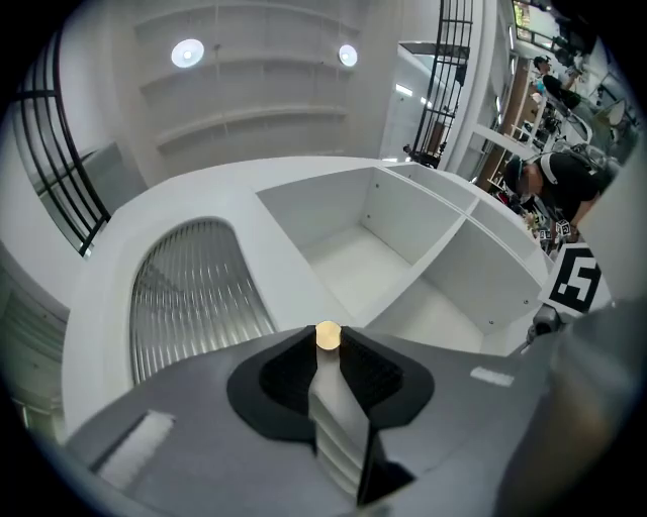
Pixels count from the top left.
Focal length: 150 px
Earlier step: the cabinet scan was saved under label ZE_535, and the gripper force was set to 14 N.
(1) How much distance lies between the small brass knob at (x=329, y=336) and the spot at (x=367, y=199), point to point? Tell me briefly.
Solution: It's about 516 millimeters.
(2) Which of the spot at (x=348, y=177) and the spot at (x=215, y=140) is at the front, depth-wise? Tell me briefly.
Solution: Pretty sure it's the spot at (x=348, y=177).
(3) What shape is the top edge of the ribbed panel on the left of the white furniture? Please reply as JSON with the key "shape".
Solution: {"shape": "arched"}
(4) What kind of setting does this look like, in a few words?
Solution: Indoor room with white furniture
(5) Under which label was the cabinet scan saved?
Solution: The cabinet scan was saved under label ZE_535.
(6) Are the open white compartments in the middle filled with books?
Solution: No, the open white compartments look empty.
